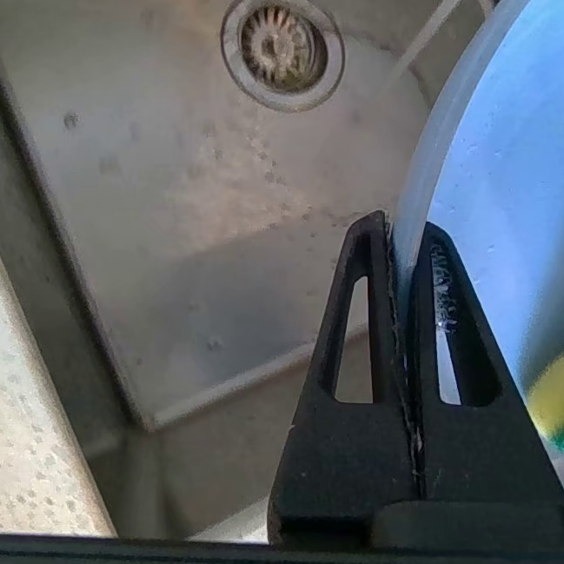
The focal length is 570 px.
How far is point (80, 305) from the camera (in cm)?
44.0
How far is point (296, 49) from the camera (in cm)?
53.2
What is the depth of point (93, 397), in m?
0.417
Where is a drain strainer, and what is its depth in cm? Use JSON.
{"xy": [282, 41], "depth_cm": 52.7}
